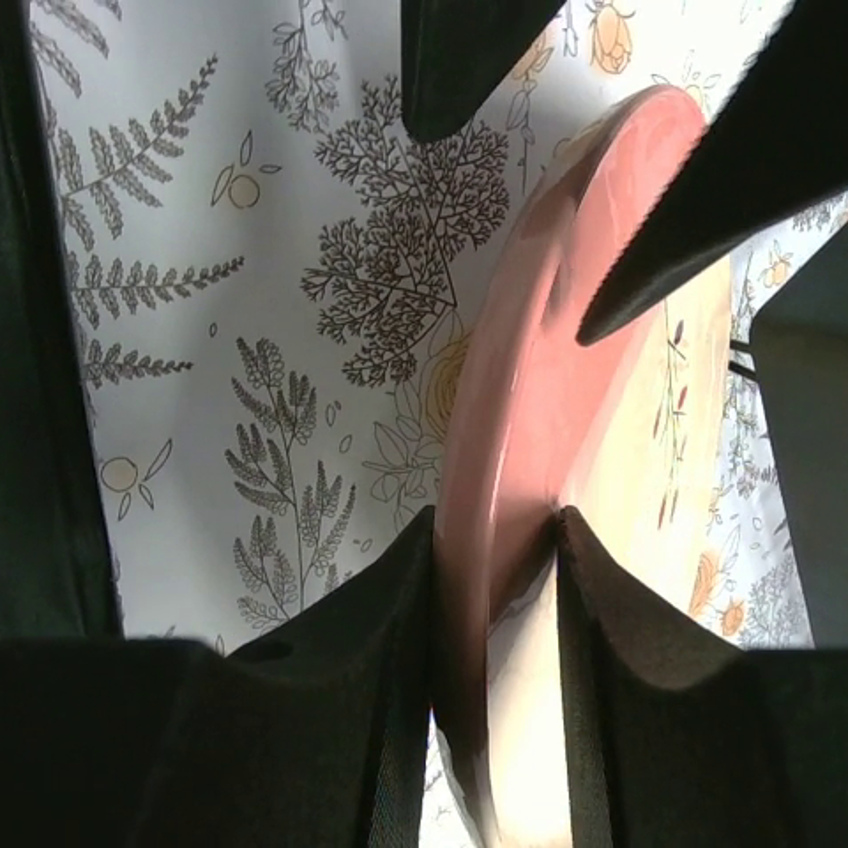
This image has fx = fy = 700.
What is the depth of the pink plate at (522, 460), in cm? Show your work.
Real size ≈ 13.4 cm
Edge pixels: (440, 732), (632, 98)
Size in pixels = √((632 − 440)² + (732 − 98)²) = 662 px
Distance from the camera = focal length × real size ÷ size in pixels = 700 × 13.4 ÷ 662 = 14.2 cm
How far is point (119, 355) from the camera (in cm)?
15.6
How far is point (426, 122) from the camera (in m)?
0.143
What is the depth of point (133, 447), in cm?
16.4
